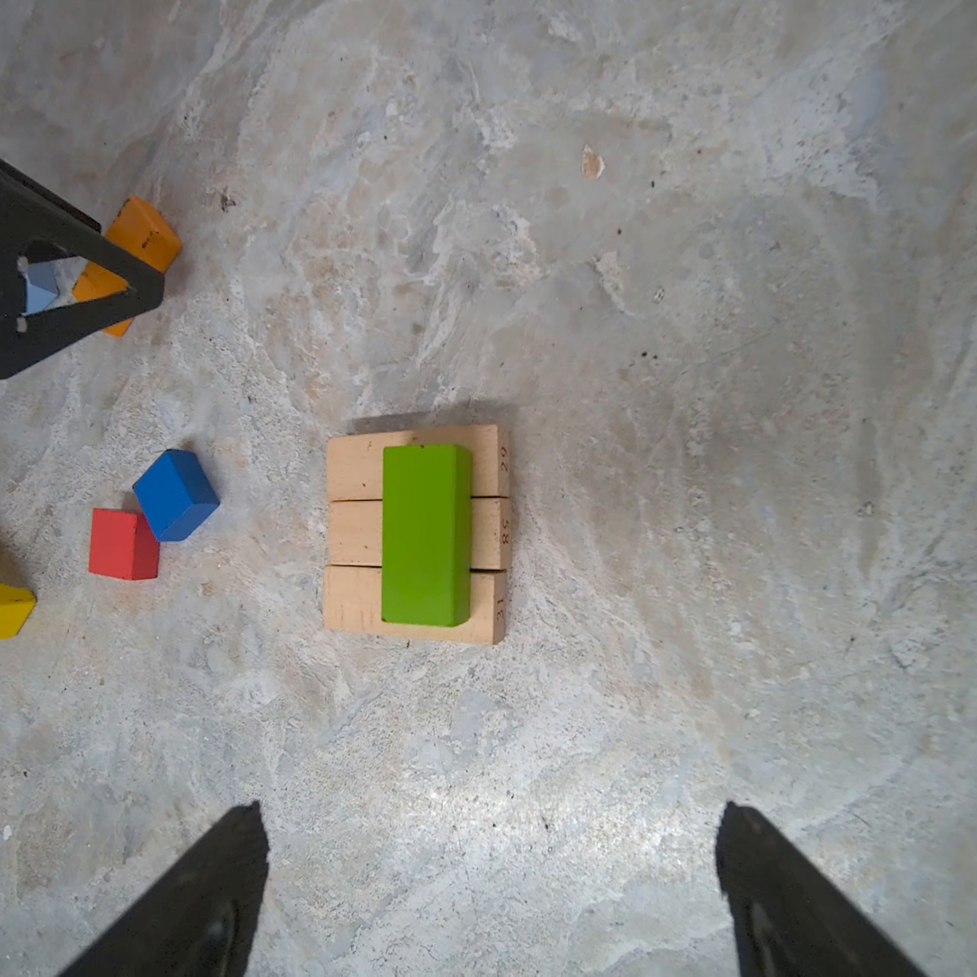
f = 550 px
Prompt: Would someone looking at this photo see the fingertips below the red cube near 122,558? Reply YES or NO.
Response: YES

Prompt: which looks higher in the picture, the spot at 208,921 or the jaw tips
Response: The jaw tips

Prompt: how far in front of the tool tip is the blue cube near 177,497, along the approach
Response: 172 mm

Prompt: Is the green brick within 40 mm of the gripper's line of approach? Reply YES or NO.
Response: YES

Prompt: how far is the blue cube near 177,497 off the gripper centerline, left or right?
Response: Left: 141 mm

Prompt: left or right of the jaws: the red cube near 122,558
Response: Left

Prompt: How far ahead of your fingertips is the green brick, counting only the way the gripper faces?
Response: 115 mm

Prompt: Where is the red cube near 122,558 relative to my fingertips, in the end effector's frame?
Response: Left: 174 mm, down: 44 mm and forward: 171 mm

